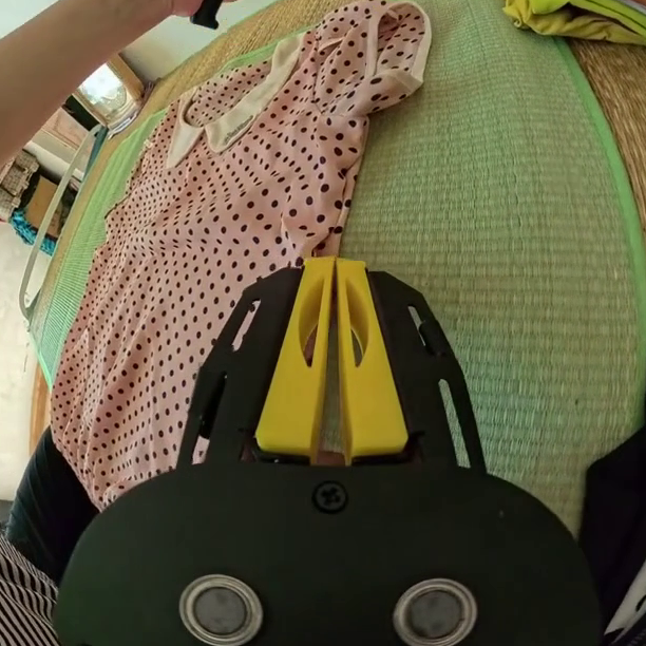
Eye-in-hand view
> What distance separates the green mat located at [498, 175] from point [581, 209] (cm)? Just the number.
4.7
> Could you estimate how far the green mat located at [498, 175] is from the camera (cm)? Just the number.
12.5
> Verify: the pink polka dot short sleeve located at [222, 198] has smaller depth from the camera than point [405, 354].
Nope
